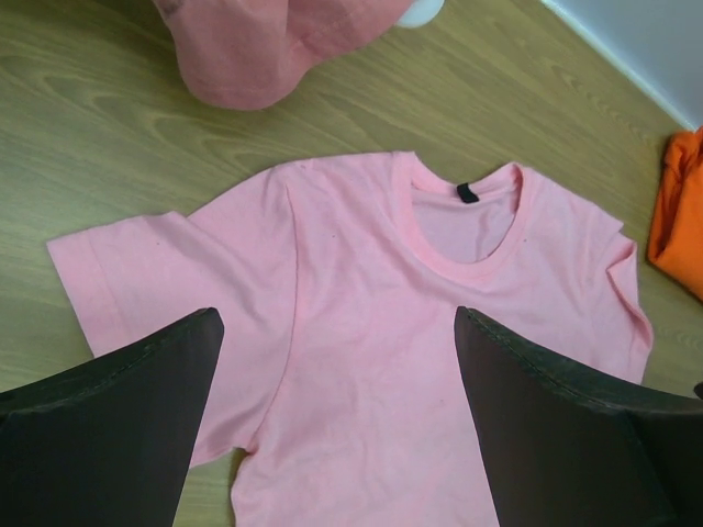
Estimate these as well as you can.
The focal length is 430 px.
Question: In the camera image, which side of the pink cloth at pixel column 245, row 52 is the hand on: right or left?
Answer: Right.

Question: So to get the pink t-shirt at pixel column 337, row 264 to the pink cloth at pixel column 245, row 52, are we moving it closer to the camera or farther from the camera?
Answer: Closer.

Question: To place the pink cloth at pixel column 245, row 52 at the pink t-shirt at pixel column 337, row 264, would a person move it down or up in the picture?
Answer: Down.

